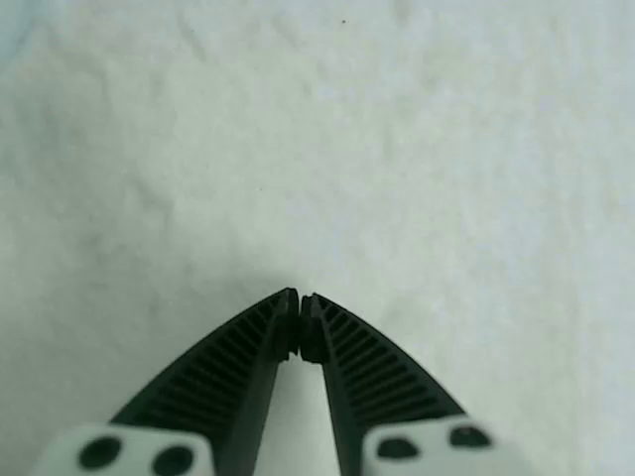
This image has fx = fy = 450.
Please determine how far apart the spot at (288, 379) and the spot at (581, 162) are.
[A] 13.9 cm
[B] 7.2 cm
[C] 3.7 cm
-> A
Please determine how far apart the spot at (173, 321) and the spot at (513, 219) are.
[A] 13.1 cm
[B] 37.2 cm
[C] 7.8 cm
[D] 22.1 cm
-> A
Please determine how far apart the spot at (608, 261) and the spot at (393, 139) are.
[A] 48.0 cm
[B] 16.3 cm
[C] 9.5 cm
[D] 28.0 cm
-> C
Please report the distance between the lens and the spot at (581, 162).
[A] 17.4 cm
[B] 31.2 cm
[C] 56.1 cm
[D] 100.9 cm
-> A
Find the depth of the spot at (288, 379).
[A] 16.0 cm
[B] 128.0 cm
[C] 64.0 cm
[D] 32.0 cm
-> A
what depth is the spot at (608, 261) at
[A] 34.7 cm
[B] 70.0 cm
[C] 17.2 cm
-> C
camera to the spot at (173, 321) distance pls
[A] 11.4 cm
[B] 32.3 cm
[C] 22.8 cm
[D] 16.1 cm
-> D
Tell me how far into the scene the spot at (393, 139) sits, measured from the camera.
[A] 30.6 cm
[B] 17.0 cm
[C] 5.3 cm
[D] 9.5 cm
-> B
